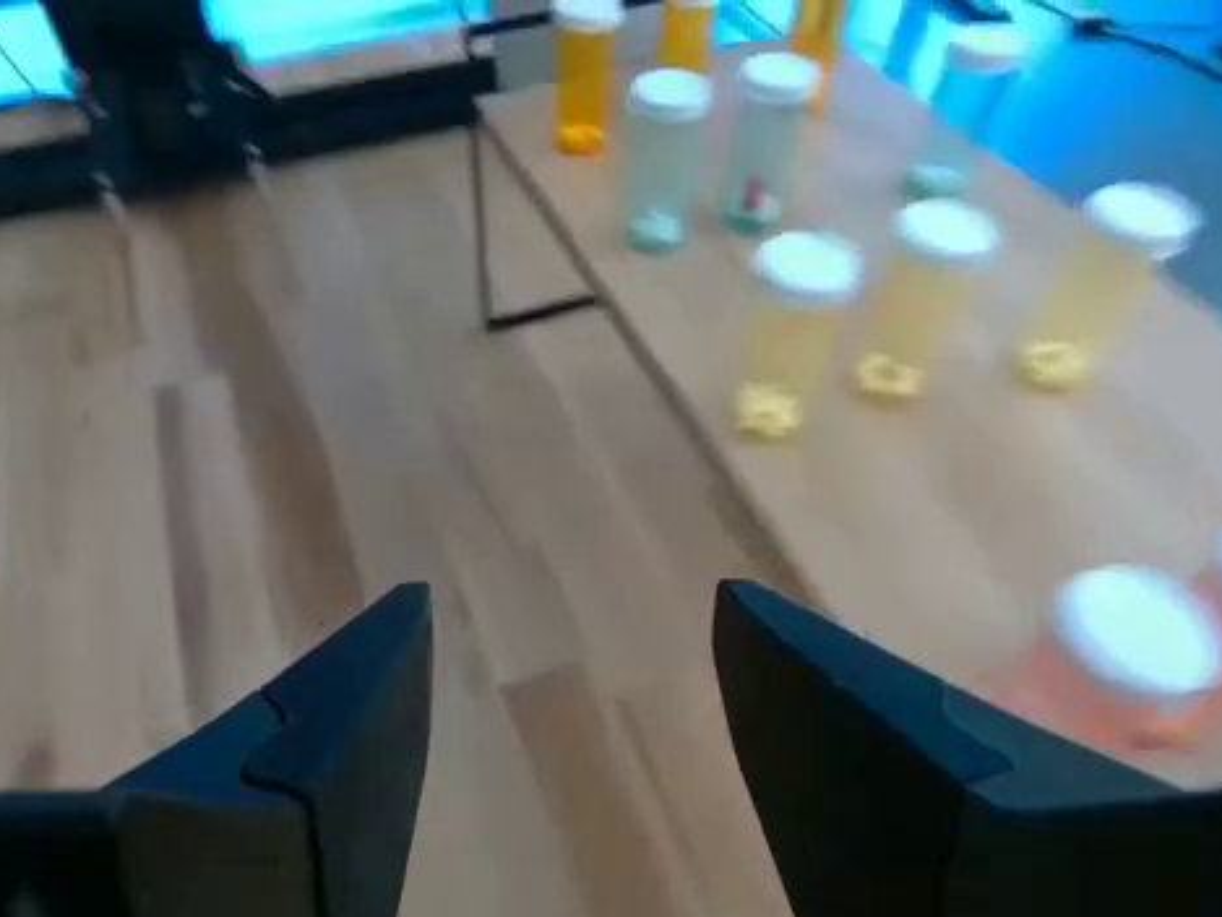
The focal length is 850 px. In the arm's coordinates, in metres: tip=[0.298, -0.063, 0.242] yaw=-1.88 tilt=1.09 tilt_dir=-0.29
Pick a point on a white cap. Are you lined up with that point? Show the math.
White cap: at (1142, 634)
Going straight down, the gripper lands: below the image
Gap right in the image ≈ 0.104 m
Gap up in the image ≈ 0.020 m
Image right, in the arm's axes = (cos(yaw), sin(yaw)) = (cos(-1.88), sin(-1.88)) = (-0.304, -0.953)
Image up, in the arm's axes = (-sin(yaw), cos(yaw)) = (0.953, -0.304)
Move = gap right × image right + gap up × image up = 0.104 × (-0.304, -0.953) + 0.020 × (0.953, -0.304) = (-0.013, -0.105) m
New position = tip + move = (0.298, -0.063) + (-0.013, -0.105) = (0.285, -0.168) m
Length of the move = √((-0.013)² + (-0.105)²) = 0.106 m
Lined up (within 0.02 m)? 0.106 ≥ 0.02, so no
